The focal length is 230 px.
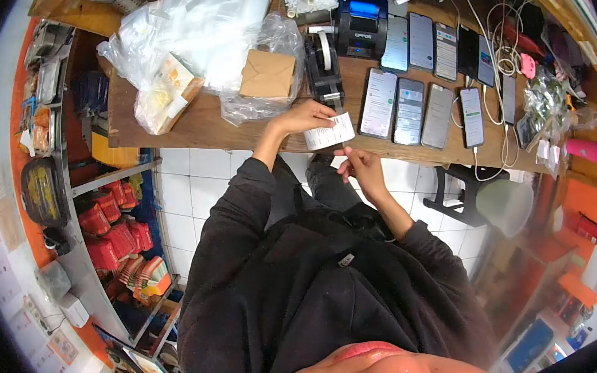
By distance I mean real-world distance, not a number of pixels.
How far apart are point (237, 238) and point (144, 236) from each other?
4.920ft

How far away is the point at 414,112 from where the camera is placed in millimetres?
474

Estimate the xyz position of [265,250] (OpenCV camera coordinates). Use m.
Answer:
(-0.045, 0.087, 0.296)

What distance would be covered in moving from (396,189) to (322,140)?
3.582 feet

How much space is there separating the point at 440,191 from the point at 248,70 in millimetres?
1254

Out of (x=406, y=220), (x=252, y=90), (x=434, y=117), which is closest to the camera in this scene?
(x=406, y=220)

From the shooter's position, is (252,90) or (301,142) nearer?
(252,90)

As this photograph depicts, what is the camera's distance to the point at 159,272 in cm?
137.2

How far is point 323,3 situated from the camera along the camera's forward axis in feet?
1.12

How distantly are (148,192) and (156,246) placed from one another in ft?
1.39

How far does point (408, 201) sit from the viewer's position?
1.40 m

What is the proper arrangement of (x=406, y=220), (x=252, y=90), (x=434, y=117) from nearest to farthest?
(x=406, y=220), (x=252, y=90), (x=434, y=117)

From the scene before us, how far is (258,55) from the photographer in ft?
1.31

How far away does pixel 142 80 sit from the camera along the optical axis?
1.162ft

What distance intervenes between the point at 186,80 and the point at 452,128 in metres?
0.68

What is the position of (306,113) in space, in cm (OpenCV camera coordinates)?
(1.4, -13.4, 40.1)

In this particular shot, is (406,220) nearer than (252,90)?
Yes

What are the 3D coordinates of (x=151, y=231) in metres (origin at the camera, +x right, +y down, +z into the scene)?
(-1.100, 0.349, 1.396)

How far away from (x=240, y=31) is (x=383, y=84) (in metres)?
0.36

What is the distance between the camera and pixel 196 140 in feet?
1.71

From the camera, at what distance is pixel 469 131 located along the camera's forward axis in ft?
1.55

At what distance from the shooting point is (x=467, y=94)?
1.449ft
